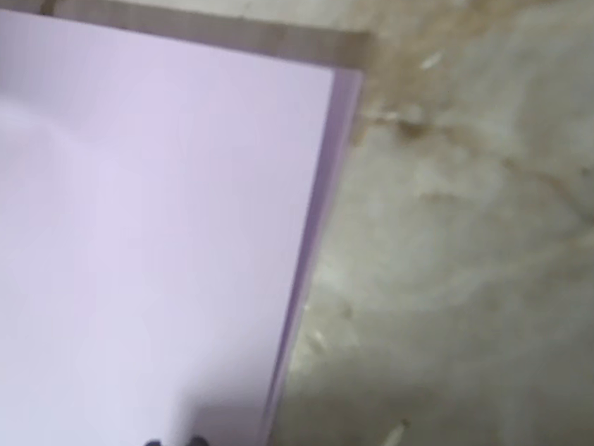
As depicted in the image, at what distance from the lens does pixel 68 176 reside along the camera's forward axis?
0.102 metres

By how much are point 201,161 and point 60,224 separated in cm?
4.4

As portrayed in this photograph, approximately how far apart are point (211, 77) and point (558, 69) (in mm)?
50

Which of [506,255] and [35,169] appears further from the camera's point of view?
[35,169]

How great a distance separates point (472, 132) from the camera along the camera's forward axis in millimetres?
71

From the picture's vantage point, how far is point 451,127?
7.1 cm

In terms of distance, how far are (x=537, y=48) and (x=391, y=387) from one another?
0.048 metres

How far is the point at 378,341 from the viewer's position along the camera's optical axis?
0.080 m

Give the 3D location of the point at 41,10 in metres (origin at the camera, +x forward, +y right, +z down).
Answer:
(0.101, -0.061, -0.048)

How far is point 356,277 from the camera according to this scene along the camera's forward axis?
0.080 metres

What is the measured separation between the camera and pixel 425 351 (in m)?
0.077

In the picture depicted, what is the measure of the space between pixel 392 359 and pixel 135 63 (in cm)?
6.8

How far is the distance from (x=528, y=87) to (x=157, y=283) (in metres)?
0.068

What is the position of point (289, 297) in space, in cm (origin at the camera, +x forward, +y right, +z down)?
(8.3, -0.2, 1.2)

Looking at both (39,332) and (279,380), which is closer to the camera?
(279,380)

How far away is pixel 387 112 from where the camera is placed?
74 millimetres

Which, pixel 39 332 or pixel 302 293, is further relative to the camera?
pixel 39 332

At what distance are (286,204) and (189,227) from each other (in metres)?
0.021

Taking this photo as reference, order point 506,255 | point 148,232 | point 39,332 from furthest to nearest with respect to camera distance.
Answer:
1. point 39,332
2. point 148,232
3. point 506,255

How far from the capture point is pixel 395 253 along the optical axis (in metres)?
0.077

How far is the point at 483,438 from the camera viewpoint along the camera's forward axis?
7.6cm

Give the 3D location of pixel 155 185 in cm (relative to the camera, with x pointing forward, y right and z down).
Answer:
(9.1, -2.9, -0.7)

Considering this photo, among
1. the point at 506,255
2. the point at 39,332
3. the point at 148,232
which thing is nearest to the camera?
the point at 506,255
